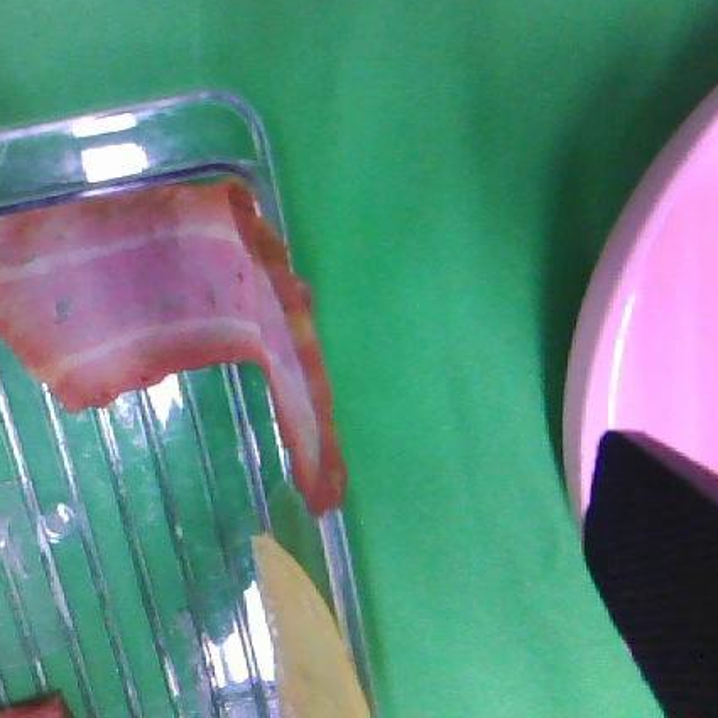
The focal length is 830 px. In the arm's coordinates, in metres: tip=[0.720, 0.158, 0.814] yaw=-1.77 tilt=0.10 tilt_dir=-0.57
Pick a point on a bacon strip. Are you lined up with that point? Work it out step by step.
Bacon strip: pixel (112, 294)
Where the gripper would land: (236, 329)
Error right in the picture ≈ -0.028 m
Error up in the picture ≈ 0.007 m
Picture right, in the arm's axes = (cos(yaw), sin(yaw)) = (cos(-1.77), sin(-1.77)) = (-0.198, -0.980)
Picture up, in the arm's axes = (-sin(yaw), cos(yaw)) = (0.980, -0.198)
Move = error right * picture right + error up * picture up = -0.028 * (-0.198, -0.980) + 0.007 * (0.980, -0.198) = (0.012, 0.026) m
Target = tip + move = (0.720, 0.158) + (0.012, 0.026) = (0.732, 0.184) m
Distance to move = sqrt(0.012^2 + 0.026^2) = 0.029 m
Lined up (within 0.02 m)? 0.029 >= 0.02, so no
